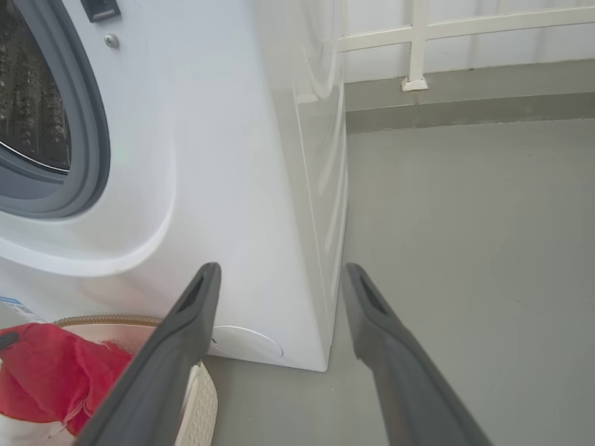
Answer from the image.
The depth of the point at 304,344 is 33.3 cm.
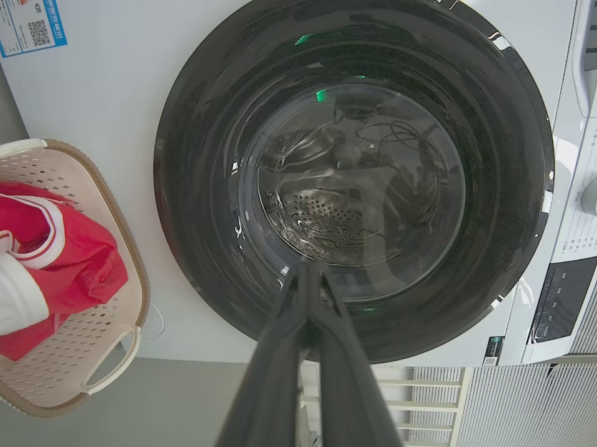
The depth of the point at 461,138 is 30.6 cm.
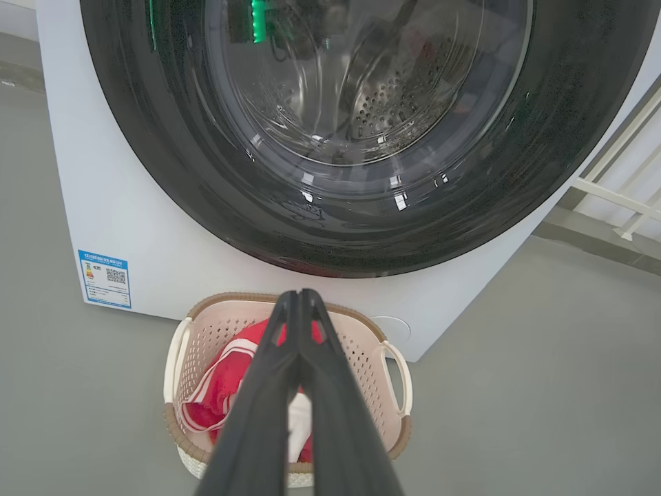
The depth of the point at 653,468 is 59.9 cm.
